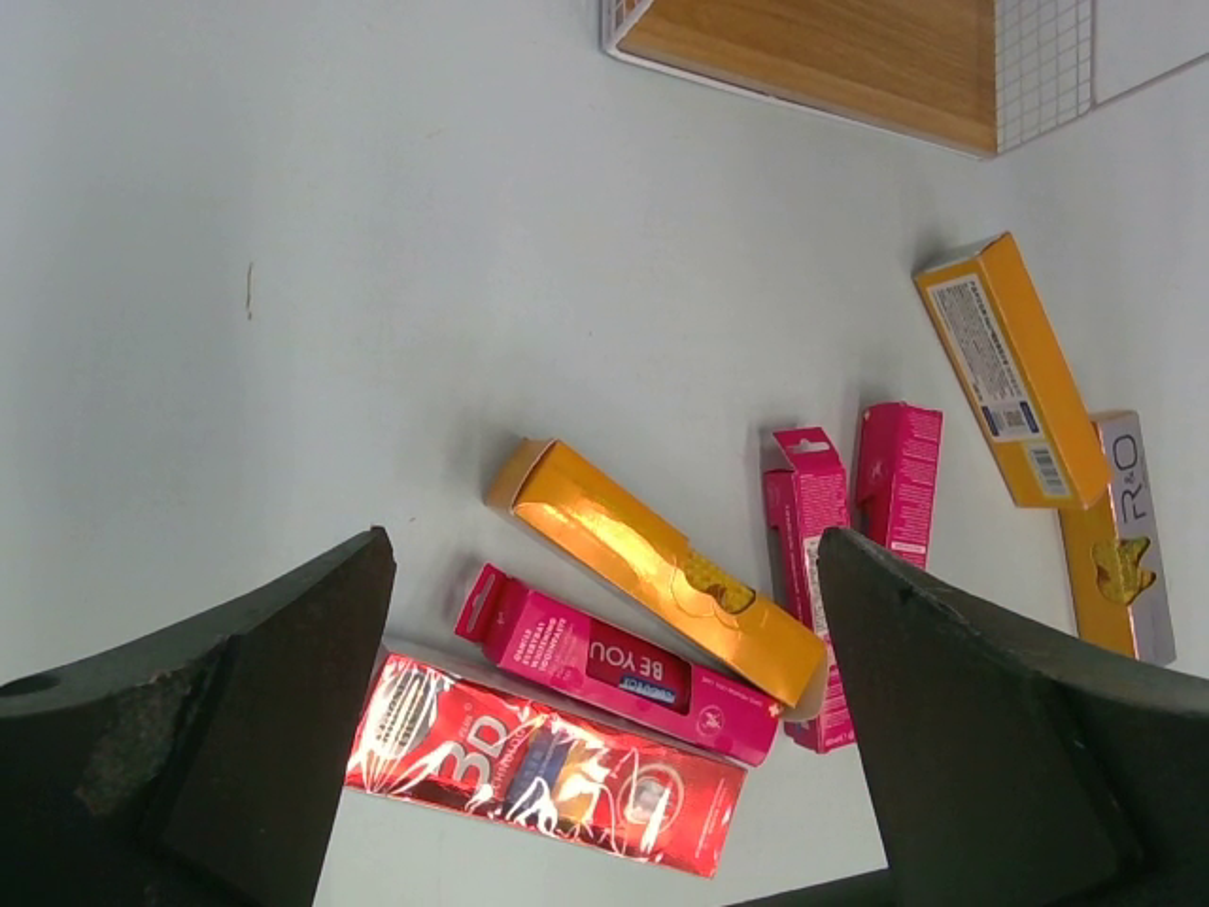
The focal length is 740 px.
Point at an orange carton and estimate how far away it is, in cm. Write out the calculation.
Position in the image: (548, 486)
Edge pixels: (648, 607), (690, 546)
Apparent size = sqrt((690 - 648)**2 + (607 - 546)**2) = 74 px
Actual size ~ 3.5 cm
Distance from the camera = focal length * actual size / apparent size = 740 * 3.5 / 74 = 35.0 cm
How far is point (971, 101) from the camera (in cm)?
49.9
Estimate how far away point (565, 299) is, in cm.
38.2
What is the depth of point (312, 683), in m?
0.111
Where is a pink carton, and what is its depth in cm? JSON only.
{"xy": [531, 633], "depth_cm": 33.4}
